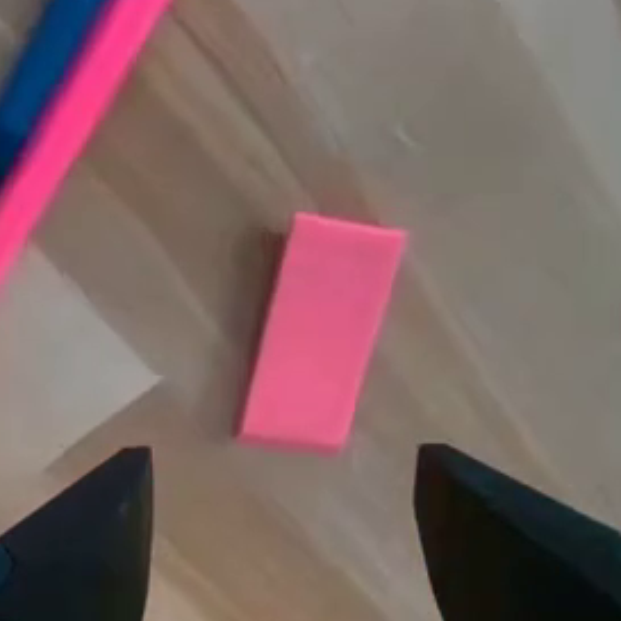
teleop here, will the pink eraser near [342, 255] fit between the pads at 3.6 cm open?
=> yes
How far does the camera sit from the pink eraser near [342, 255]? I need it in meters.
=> 0.138 m
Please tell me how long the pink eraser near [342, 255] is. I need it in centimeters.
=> 4.7 cm
